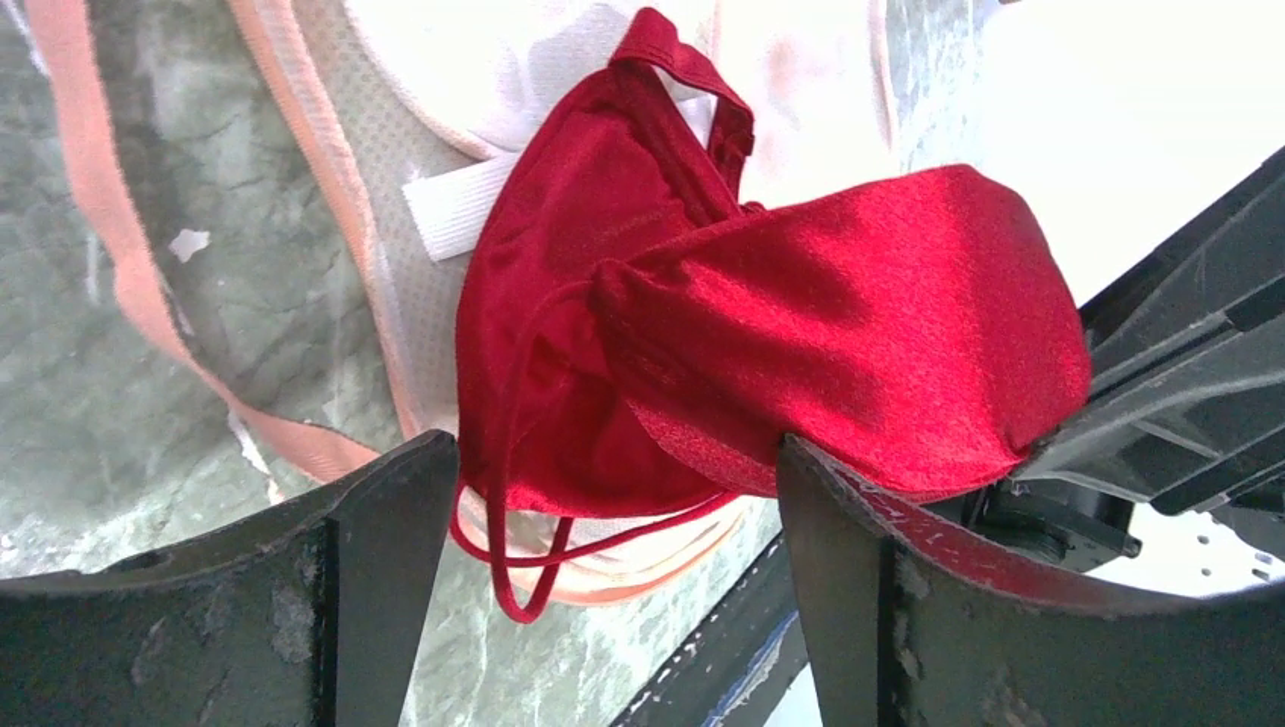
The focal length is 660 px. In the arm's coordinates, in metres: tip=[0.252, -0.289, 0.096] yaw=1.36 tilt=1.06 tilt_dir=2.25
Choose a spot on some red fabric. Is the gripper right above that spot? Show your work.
Red fabric: at (688, 324)
Where the gripper would land: (549, 428)
Offset right in the picture ≈ 0.011 m
Offset up in the picture ≈ 0.027 m
Picture right, in the arm's axes = (cos(yaw), sin(yaw)) = (cos(1.36), sin(1.36)) = (0.209, 0.978)
Picture up, in the arm's axes = (-sin(yaw), cos(yaw)) = (-0.978, 0.209)
Move = offset right × picture right + offset up × picture up = 0.011 × (0.209, 0.978) + 0.027 × (-0.978, 0.209) = (-0.024, 0.016) m
Target = tip + move = (0.252, -0.289) + (-0.024, 0.016) = (0.228, -0.273) m
Distance to move = √((-0.024)² + 0.016²) = 0.029 m
Lined up (within 0.02 m)? 0.029 ≥ 0.02, so no
